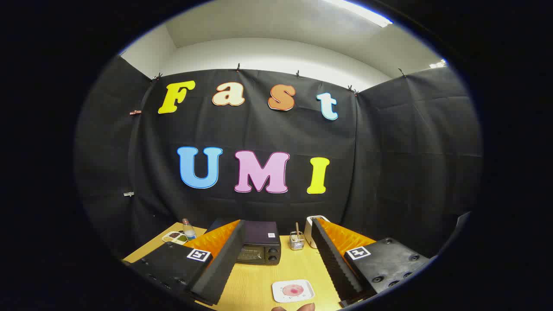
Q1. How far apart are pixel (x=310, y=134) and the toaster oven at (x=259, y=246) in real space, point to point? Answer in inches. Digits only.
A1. 34.8

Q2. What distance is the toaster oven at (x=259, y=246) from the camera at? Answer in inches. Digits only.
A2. 17.5

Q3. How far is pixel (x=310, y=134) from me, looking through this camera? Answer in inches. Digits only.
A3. 40.2

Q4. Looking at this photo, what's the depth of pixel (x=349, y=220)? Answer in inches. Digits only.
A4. 41.0

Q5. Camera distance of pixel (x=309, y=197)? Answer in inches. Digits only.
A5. 38.7

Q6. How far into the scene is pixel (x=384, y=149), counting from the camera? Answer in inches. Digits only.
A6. 36.0

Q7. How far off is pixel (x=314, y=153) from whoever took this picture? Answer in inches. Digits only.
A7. 39.9

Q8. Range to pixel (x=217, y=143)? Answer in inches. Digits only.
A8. 34.4

